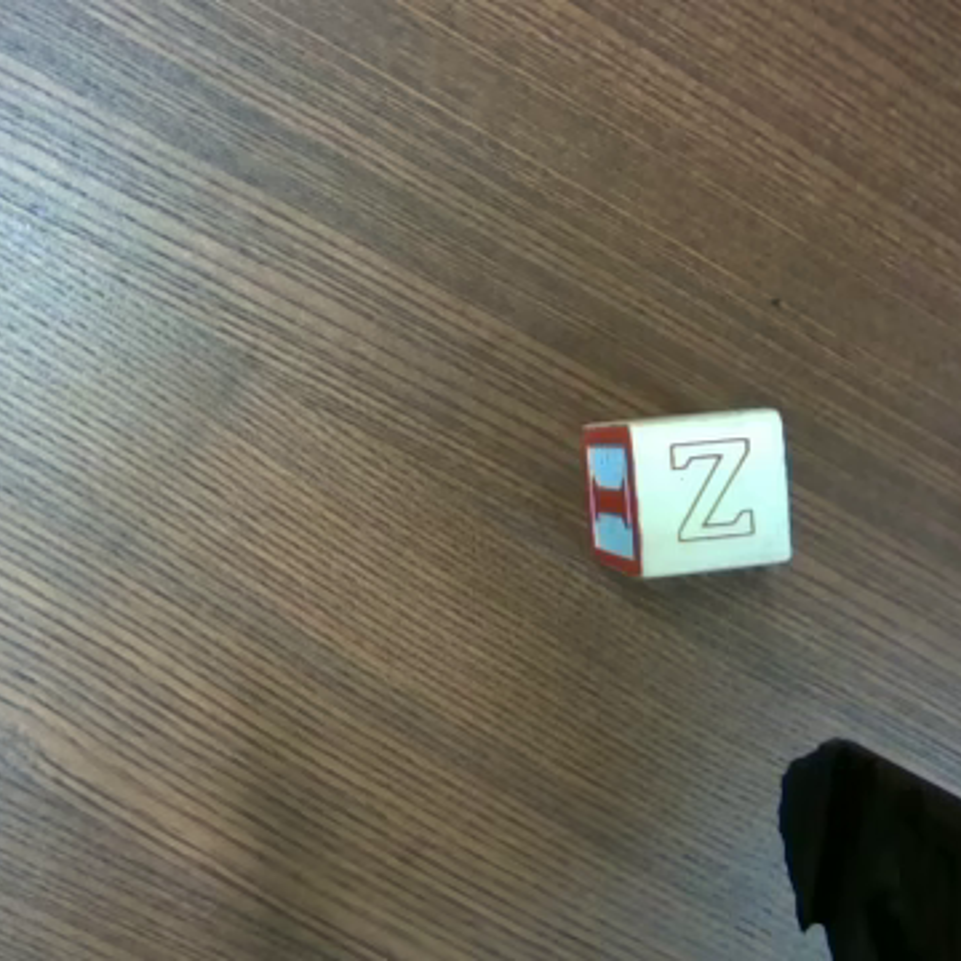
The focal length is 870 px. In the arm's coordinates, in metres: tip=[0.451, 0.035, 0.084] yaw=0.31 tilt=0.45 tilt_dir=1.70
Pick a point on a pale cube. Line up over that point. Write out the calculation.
Pale cube: at (687, 471)
Spot straight below the gripper: (348, 630)
Offset right in the picture ≈ 0.063 m
Offset up in the picture ≈ 0.036 m
Picture right, in the arm's axes = (cos(yaw), sin(yaw)) = (cos(0.31), sin(0.31)) = (0.952, 0.305)
Picture up, in the arm's axes = (-sin(yaw), cos(yaw)) = (-0.305, 0.952)
Move = offset right × picture right + offset up × picture up = 0.063 × (0.952, 0.305) + 0.036 × (-0.305, 0.952) = (0.049, 0.053) m
New position = tip + move = (0.451, 0.035) + (0.049, 0.053) = (0.500, 0.088) m
Distance to move = √(0.049² + 0.053²) = 0.072 m
Lined up to begin with (within 0.02 m)? 0.072 ≥ 0.02, so no
